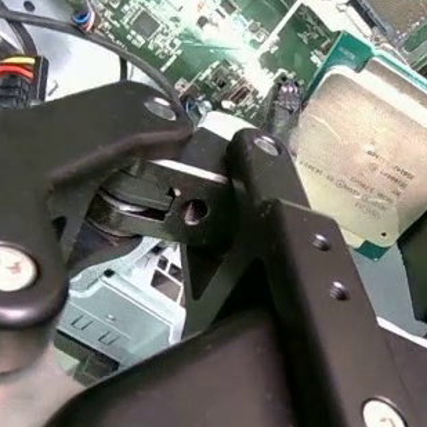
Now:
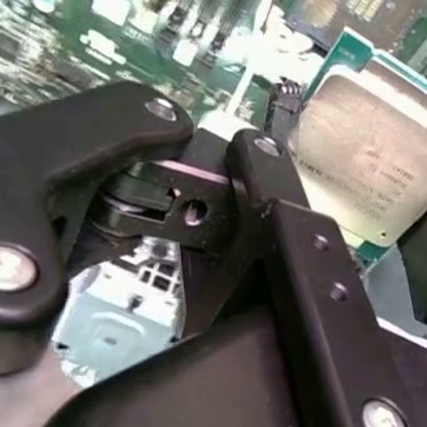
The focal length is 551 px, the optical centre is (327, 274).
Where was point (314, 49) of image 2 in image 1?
[352, 3]
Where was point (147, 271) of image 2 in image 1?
hidden
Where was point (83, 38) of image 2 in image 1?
out of view
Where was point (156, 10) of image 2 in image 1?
out of view
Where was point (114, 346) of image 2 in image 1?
hidden
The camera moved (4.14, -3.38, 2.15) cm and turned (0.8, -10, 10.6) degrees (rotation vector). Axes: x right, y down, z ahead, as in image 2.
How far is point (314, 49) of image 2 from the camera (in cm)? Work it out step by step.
Match in image 1: (352, 3)
Lens distortion: small
Corrected for the turn = (352, 3) rotated by (-0.8, 10, -10.6) degrees = (398, 0)
Parallax in x = 398 − 314 = 84 px
Pixels from centre = 398 − 327 = 71 px
Depth = (focal length × move right − pixels from centre × move ahead) / parallax = (551 × 4.14 − 71 × 2.15) / 84 = (2281.14 − 152.65) / 84 = 2128.49 / 84 = 25.3 cm
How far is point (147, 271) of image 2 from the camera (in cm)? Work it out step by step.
Match in image 1: hidden, so can't triangulate
Depth by eye ≈ 28.2 cm
